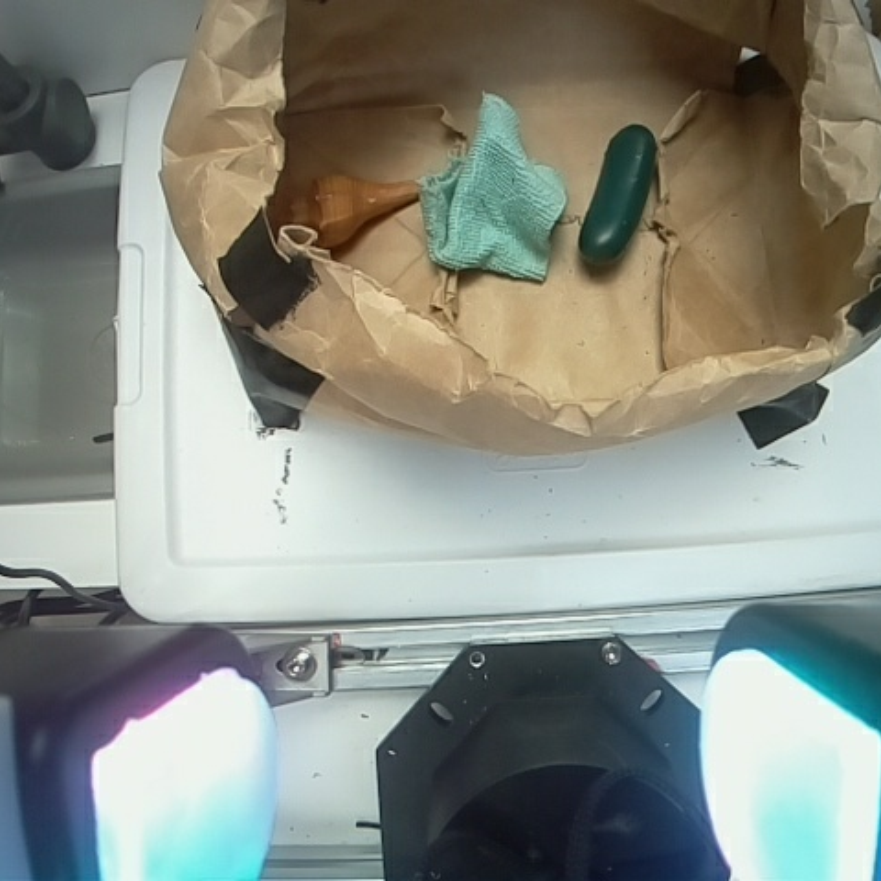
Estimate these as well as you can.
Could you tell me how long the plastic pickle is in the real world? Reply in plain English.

The overall length of the plastic pickle works out to 0.072 meters.

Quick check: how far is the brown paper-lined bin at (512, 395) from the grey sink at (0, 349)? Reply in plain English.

From the brown paper-lined bin to the grey sink it is 0.356 meters.

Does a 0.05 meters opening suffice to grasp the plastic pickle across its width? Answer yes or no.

Yes.

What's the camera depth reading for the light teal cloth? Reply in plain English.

The light teal cloth has a depth from the camera of 0.275 meters.

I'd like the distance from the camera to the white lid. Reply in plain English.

In camera coordinates, the white lid has a depth of 0.287 meters.

